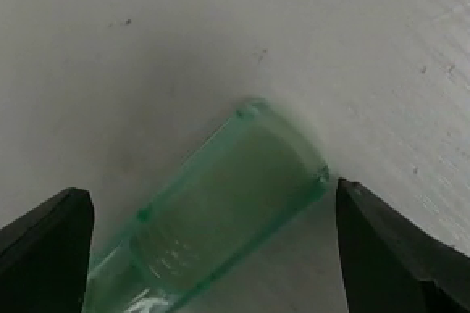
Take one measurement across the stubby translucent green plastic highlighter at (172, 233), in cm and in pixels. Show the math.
True span ≈ 2.4 cm
Edge pixels: (144, 205), (217, 278)
Span in pixels = √((217 − 144)² + (278 − 205)²) = 103 px
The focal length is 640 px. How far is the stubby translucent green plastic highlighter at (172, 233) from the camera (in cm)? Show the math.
Distance = focal length × true span ÷ span in pixels = 640 × 2.4 ÷ 103 = 14.9 cm
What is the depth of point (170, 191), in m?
0.149
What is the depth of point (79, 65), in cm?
15.7
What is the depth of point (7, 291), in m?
0.094
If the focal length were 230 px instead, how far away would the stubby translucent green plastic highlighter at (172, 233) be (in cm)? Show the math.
Distance = focal length × true span ÷ span in pixels = 230 × 2.4 ÷ 103 = 5.4 cm
